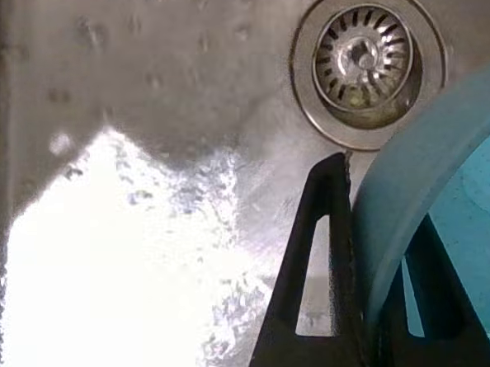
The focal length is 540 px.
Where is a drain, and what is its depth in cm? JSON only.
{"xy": [369, 51], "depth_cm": 37.1}
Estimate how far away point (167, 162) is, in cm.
34.2
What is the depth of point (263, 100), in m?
0.355
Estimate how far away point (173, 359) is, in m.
0.353
